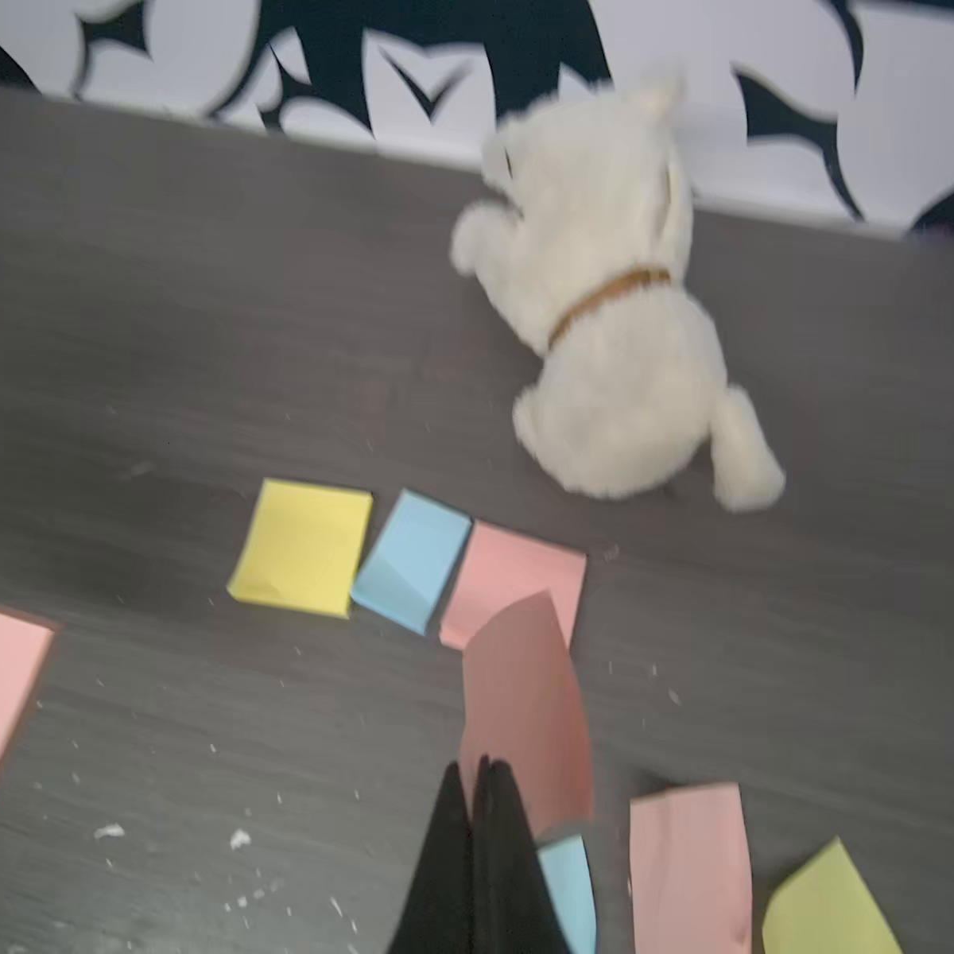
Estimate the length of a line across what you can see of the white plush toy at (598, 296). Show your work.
True size ≈ 23.3 cm
Edges: (547, 101), (649, 488)
Apparent size = sqrt((649 - 547)^2 + (488 - 101)^2) = 400 px
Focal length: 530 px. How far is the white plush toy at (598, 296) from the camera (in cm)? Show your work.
Distance from the camera = focal length * true size / apparent size = 530 * 23.3 / 400 = 30.9 cm
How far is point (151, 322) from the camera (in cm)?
43.8
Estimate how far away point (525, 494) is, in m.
0.37
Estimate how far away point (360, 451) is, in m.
0.39
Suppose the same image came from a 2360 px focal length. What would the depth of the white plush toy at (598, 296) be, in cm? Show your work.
Distance from the camera = focal length * true size / apparent size = 2360 * 23.3 / 400 = 137.5 cm
